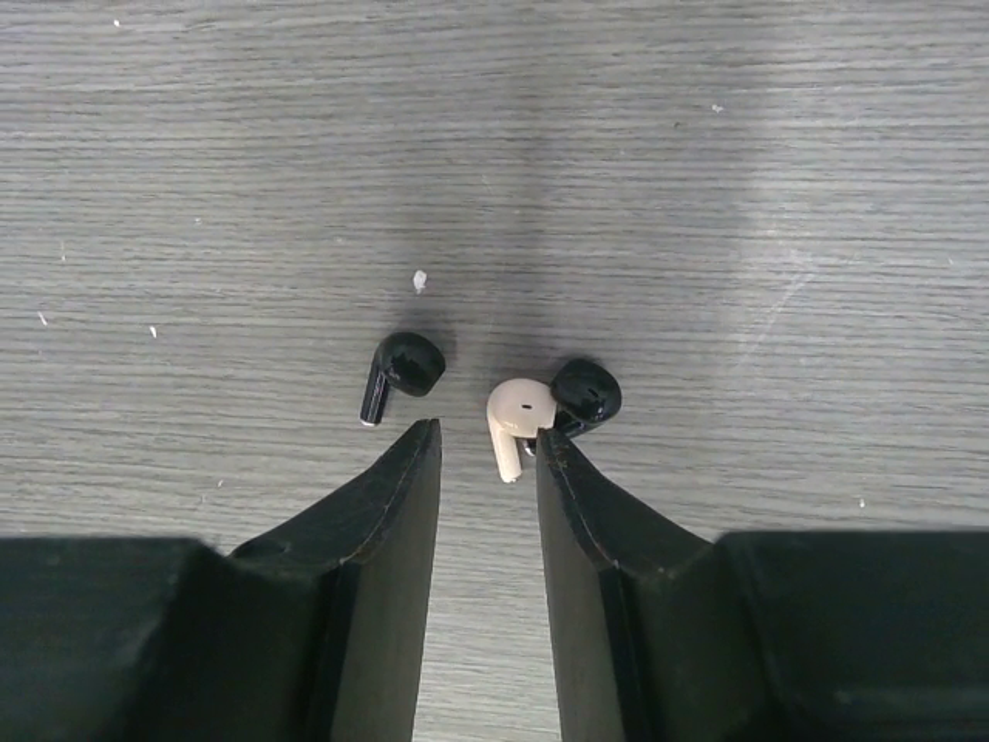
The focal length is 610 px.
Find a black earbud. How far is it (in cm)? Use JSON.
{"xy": [410, 364], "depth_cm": 15.4}
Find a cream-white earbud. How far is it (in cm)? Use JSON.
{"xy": [519, 402], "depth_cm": 15.5}
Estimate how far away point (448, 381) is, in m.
0.165
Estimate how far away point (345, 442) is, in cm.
17.5
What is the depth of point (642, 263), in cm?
14.9
